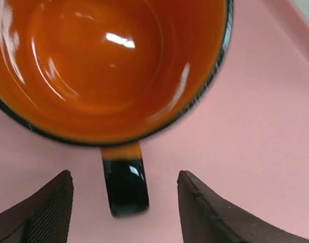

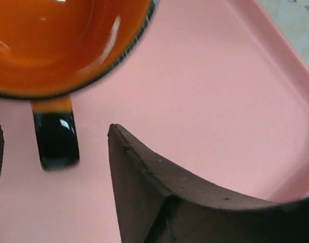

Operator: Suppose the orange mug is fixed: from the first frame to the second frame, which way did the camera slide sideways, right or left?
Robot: Right.
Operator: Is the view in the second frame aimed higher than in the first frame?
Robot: No.
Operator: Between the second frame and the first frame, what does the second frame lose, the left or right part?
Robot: Left.
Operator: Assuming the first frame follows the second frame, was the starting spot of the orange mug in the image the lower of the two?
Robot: No.
